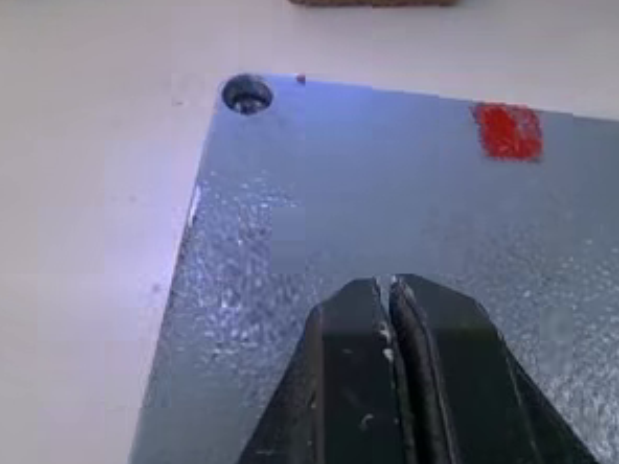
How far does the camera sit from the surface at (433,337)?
3.5 inches
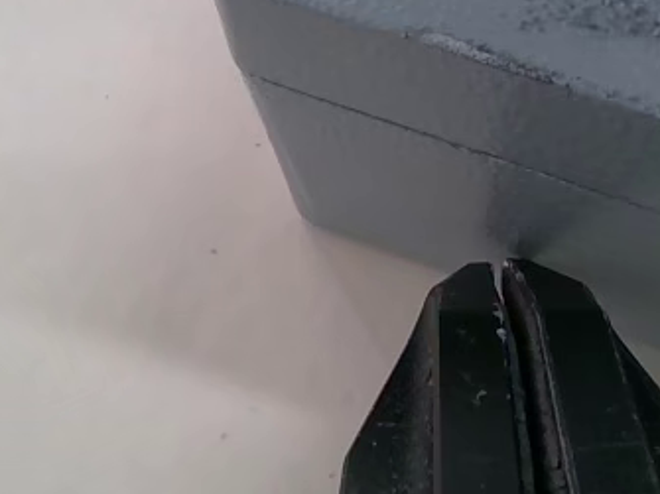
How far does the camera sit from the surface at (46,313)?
5.3 inches
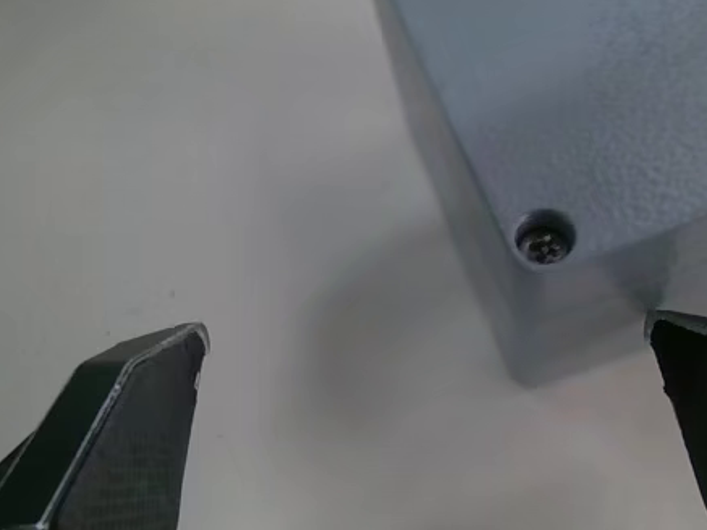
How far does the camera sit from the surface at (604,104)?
3.3 inches
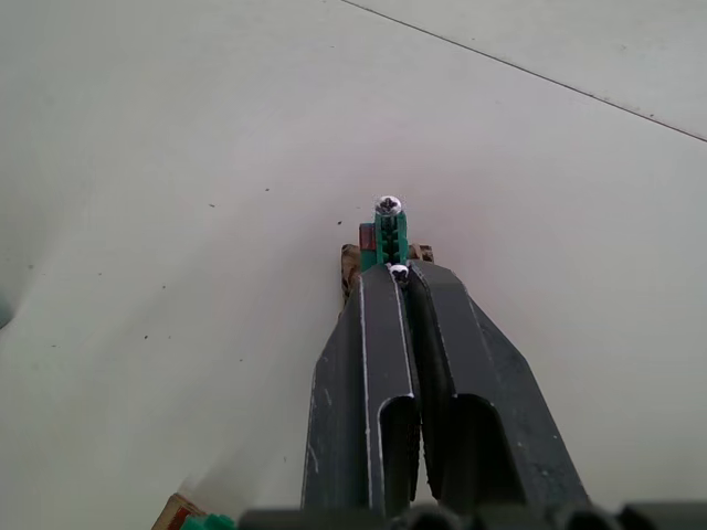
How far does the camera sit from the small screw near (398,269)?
3.5 inches
